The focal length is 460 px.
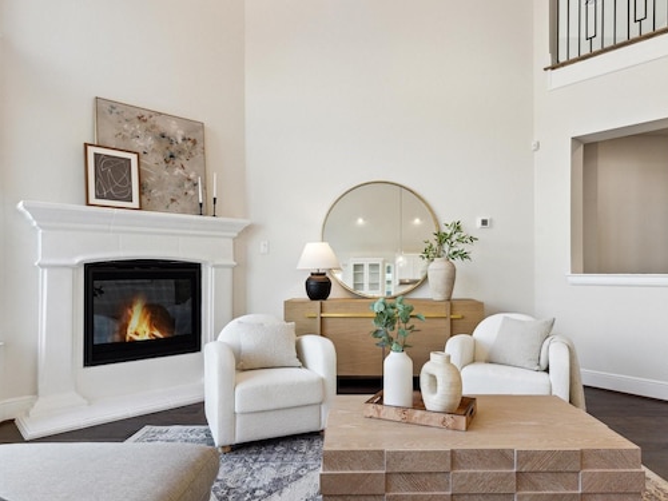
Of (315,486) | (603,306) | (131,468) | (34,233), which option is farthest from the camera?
(603,306)

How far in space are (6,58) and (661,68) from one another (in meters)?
4.81

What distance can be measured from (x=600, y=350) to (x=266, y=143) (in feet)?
11.7

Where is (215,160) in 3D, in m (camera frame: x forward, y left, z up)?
(4.26, 1.07, 0.81)

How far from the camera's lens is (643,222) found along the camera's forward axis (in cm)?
459

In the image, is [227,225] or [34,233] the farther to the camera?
[227,225]

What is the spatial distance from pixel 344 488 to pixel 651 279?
10.8ft

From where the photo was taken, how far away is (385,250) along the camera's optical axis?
170 inches

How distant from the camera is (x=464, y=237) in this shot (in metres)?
4.13

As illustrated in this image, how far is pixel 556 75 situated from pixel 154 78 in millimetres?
3530

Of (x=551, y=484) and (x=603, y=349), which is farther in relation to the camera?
(x=603, y=349)

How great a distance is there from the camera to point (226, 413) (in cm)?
262

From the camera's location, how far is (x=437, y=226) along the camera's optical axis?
430 cm

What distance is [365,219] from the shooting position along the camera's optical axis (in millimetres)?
4331

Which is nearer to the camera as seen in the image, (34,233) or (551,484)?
(551,484)

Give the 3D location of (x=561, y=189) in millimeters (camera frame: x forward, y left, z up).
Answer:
(4078, -2071, 559)

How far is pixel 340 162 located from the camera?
442 cm

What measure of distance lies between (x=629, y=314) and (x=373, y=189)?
8.06ft

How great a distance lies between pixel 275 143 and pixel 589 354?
345 cm

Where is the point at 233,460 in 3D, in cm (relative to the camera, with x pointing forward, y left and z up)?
(254, 54, -113)

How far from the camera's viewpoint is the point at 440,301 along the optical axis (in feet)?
12.8

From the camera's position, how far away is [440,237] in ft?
13.4

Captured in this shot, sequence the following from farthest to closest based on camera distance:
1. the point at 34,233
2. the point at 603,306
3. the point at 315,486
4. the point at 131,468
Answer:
1. the point at 603,306
2. the point at 34,233
3. the point at 315,486
4. the point at 131,468
